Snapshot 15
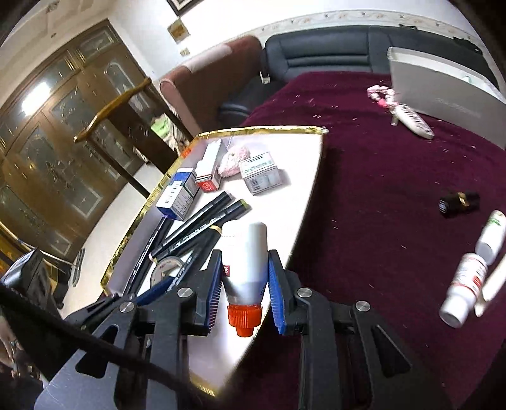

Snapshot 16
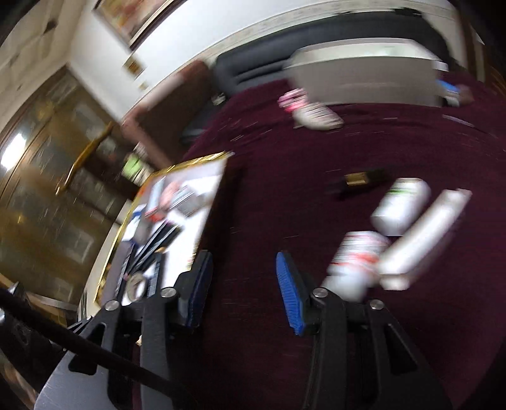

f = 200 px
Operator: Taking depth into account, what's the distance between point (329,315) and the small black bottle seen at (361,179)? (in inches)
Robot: Best guess: 7.2 inches.
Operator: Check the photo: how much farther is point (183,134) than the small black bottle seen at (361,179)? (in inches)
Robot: 43.0 inches behind.
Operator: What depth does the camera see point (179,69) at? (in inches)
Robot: Its depth is about 61.2 inches.
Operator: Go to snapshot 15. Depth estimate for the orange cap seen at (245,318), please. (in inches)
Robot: It's 3.7 inches away.
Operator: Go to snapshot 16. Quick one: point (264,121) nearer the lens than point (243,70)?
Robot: Yes
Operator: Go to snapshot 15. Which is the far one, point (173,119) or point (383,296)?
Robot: Point (173,119) is further away.
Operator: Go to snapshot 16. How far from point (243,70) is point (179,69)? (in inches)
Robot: I'd say 34.1 inches.
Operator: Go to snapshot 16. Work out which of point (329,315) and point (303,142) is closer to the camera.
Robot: Looks like point (329,315).
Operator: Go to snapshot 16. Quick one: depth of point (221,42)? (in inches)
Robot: Approximately 47.7 inches.
